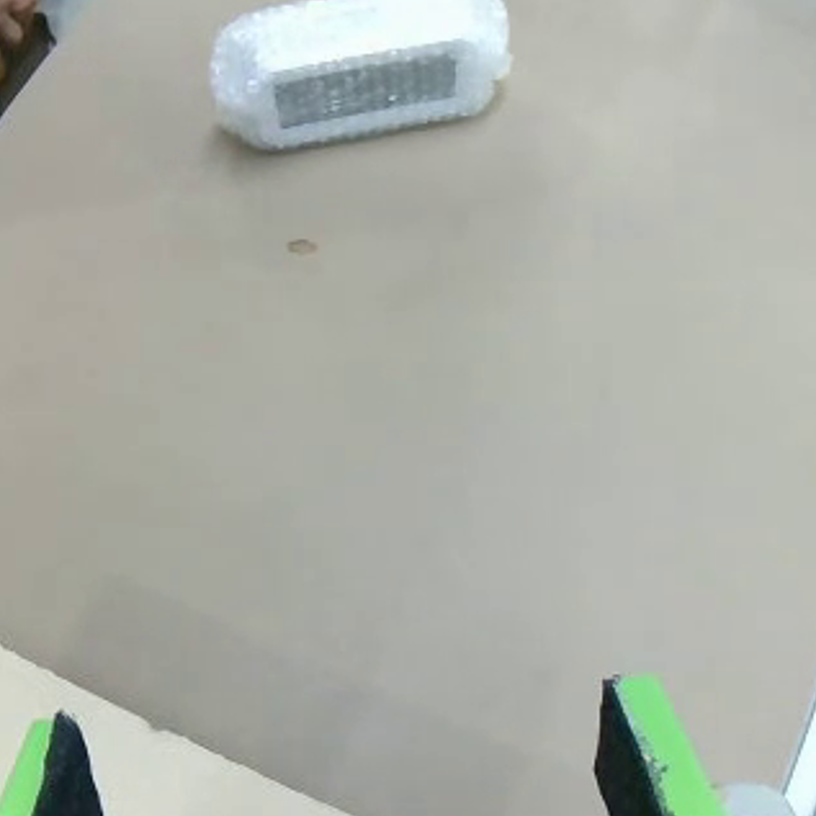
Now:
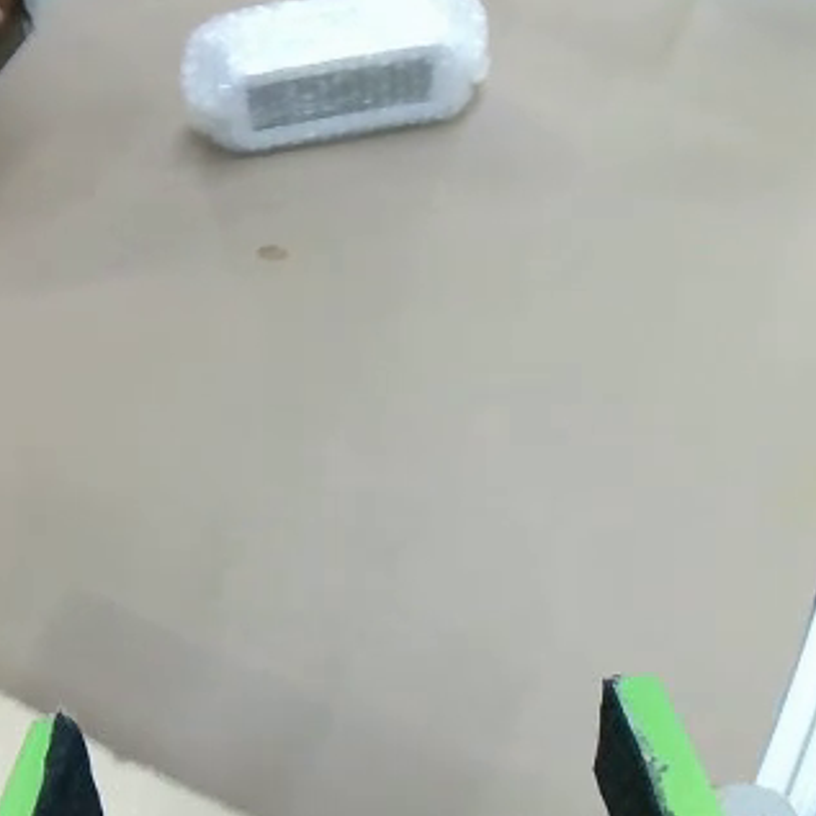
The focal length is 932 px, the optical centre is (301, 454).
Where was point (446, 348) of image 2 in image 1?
[475, 336]
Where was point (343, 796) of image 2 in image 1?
[378, 781]
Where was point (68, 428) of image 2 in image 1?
[101, 418]
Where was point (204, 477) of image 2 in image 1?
[237, 464]
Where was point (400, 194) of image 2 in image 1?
[426, 188]
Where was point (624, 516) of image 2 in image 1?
[655, 498]
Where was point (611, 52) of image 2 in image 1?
[630, 50]
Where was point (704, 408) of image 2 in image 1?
[731, 391]
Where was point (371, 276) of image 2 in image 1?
[400, 267]
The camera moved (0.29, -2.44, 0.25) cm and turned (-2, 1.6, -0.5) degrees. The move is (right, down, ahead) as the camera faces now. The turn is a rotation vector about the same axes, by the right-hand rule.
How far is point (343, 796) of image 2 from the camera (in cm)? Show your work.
Match in image 1: (378, 781)
Lens distortion: too large to triangulate
Estimated depth: about 43.7 cm
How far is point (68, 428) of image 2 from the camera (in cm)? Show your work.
Match in image 1: (101, 418)
Lens distortion: small
Corrected for the turn = (101, 418) rotated by (2, -1.6, 0.5) degrees = (74, 383)
Parallax in y = 383 - 428 = -45 px
Pixels from centre = 383 - 454 = -71 px
Depth = (focal length * move down - pixels from centre * move ahead) / parallax = (932 * (-2.44) - (-71) * 0.25) / (-45) = (-2274.08 - (-17.75)) / (-45) = -2256.33 / (-45) = 50.1 cm
